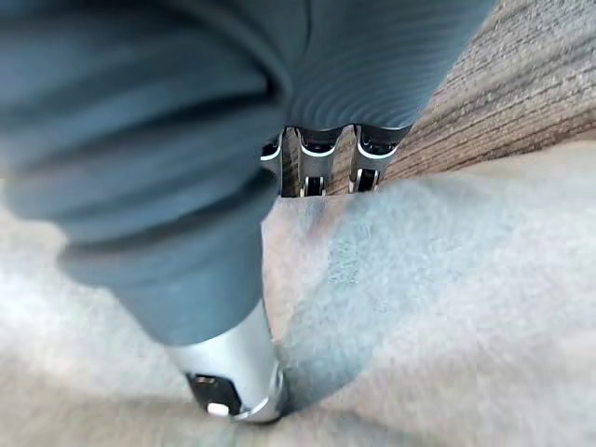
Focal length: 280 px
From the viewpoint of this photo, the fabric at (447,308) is 8 cm away.
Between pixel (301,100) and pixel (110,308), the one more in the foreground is pixel (301,100).
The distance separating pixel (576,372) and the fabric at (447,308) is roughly 3 cm.
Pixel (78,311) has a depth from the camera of 9 cm.
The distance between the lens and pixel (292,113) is 7 cm.
